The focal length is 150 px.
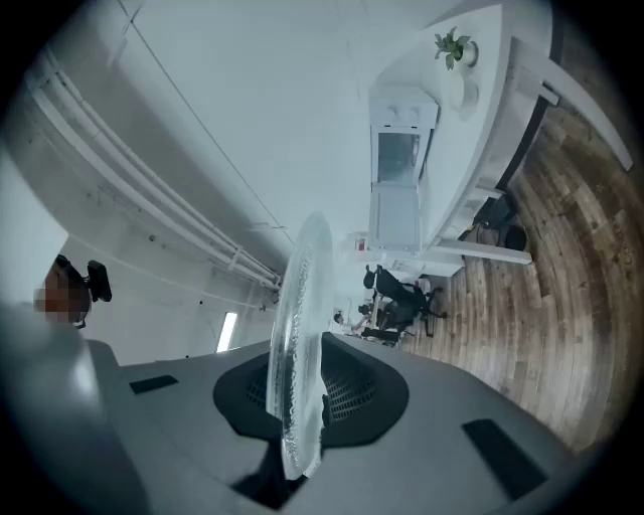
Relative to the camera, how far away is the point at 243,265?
233.1 centimetres

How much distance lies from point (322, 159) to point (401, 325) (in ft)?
6.665

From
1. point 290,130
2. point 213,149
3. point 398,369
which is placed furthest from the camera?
point 213,149

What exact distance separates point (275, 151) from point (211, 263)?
7.172 ft

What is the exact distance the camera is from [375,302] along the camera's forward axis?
3583mm

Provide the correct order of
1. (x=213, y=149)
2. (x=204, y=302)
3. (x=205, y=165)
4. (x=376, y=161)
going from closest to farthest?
(x=376, y=161)
(x=213, y=149)
(x=205, y=165)
(x=204, y=302)

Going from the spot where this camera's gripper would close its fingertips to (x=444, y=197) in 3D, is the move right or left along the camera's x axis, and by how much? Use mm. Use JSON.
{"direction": "right", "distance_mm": 426}

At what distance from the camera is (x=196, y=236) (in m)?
1.455

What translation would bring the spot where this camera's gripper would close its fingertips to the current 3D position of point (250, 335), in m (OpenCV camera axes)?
(-1.807, 1.943, 3.371)

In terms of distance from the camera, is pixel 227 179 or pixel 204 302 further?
pixel 204 302

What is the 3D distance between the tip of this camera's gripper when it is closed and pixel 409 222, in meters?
0.733

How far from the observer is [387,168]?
745mm

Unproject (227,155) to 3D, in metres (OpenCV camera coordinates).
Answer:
(-0.796, -0.887, 1.044)

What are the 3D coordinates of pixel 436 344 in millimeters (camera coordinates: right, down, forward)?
(1454, 1085, 1485)

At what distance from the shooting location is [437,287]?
71.92 inches

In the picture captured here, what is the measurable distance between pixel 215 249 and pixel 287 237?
1014mm

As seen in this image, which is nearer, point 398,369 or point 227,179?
point 398,369

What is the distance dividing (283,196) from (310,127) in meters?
0.762

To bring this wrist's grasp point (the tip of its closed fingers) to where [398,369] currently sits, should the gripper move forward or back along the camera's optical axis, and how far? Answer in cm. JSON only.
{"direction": "back", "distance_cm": 4.9}

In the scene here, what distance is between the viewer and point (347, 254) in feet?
5.713

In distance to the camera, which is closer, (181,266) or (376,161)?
(376,161)

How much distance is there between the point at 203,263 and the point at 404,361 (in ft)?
10.380

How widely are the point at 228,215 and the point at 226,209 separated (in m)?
0.145

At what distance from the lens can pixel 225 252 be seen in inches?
79.60

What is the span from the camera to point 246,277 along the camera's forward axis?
9.316 ft

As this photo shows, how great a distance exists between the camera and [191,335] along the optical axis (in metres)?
2.110

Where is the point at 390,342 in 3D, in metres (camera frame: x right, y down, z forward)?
(1.729, 2.070, 3.259)
